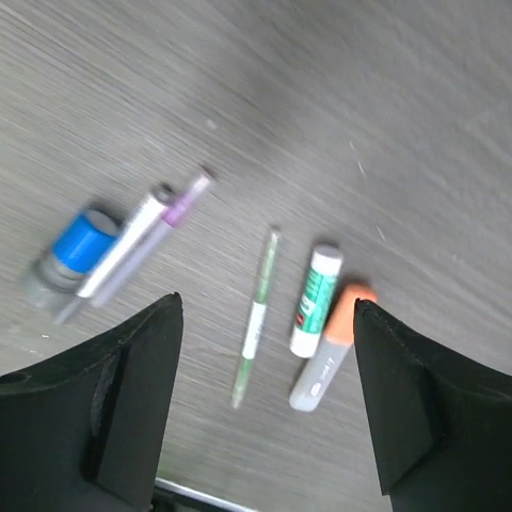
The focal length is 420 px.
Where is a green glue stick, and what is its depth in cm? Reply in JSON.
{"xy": [326, 260], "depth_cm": 26.9}
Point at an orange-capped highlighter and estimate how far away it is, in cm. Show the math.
Position in the image: (317, 376)
Edge pixels: (320, 342), (345, 355)
Span in pixels = √((345 − 320)² + (355 − 342)²) = 28 px
Physical span ≈ 2.1 cm
Depth = focal length × physical span / span in pixels = 420 × 2.1 / 28 = 31.5 cm
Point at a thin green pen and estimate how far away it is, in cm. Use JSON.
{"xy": [257, 312], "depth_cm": 29.1}
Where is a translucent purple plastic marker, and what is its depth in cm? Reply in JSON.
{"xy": [172, 218], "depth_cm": 25.6}
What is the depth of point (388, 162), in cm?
26.0
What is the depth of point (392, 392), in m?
0.099
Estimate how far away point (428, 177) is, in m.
0.267
